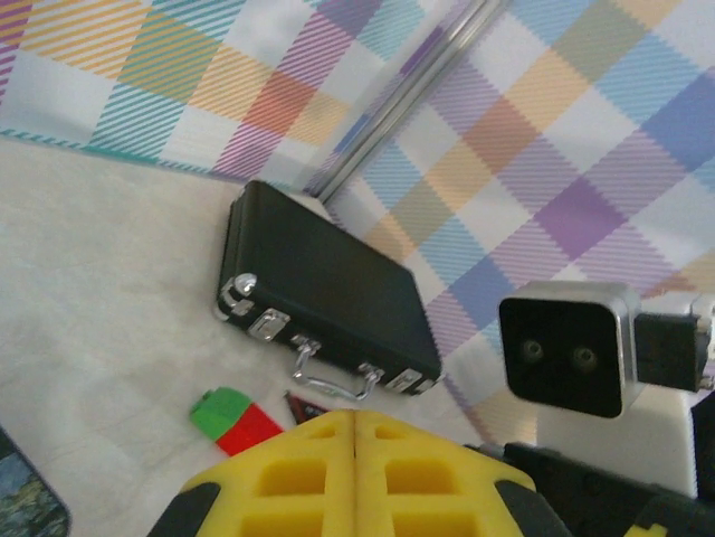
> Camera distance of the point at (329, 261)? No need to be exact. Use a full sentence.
The distance between the camera and the point at (329, 261) comes out to 543mm.
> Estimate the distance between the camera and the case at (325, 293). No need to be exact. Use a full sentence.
In this image, the depth of the case at (325, 293) is roughly 490mm.
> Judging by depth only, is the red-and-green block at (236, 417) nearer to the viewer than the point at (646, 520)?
no
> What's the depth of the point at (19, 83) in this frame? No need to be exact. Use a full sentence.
The distance between the lens and the point at (19, 83) is 417mm.
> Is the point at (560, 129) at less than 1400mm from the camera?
yes
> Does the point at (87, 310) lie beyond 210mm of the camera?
yes
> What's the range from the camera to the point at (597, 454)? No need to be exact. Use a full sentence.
The point at (597, 454) sits 159mm from the camera.
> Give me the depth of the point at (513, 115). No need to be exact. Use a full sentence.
The distance between the lens and the point at (513, 115) is 674mm.
